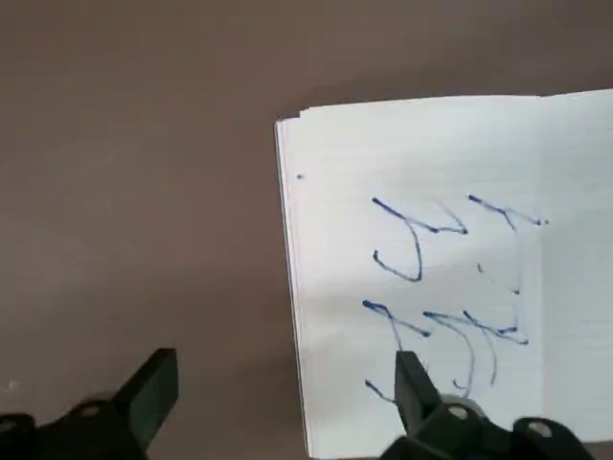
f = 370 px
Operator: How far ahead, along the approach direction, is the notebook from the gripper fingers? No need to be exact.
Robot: 65 mm
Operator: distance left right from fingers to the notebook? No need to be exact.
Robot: right by 89 mm
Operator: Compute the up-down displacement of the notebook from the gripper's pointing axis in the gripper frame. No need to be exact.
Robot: up by 52 mm
